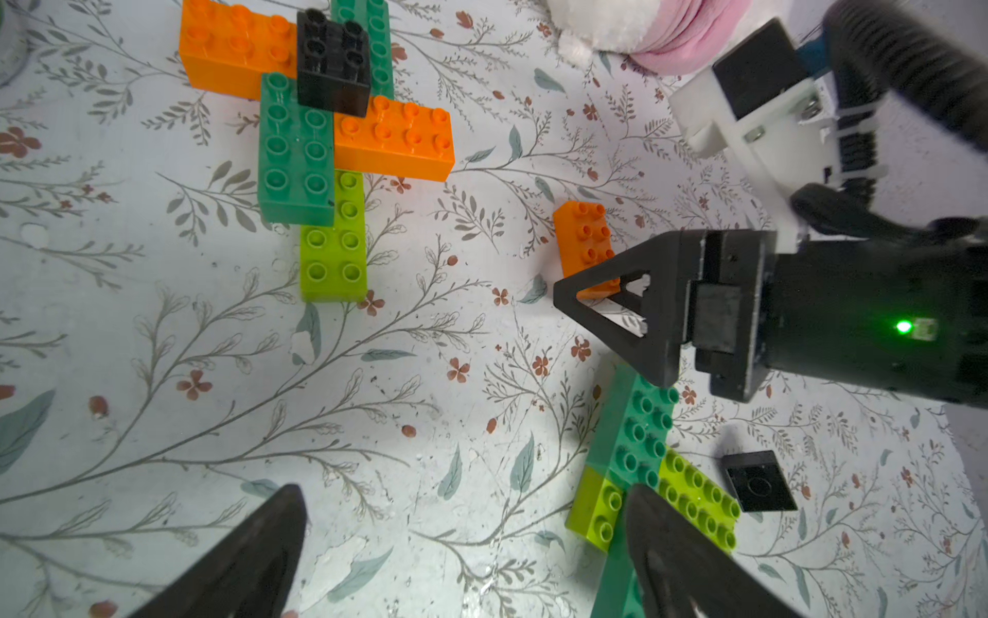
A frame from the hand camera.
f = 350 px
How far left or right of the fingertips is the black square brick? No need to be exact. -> left 66 mm
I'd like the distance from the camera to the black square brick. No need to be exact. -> 166 mm
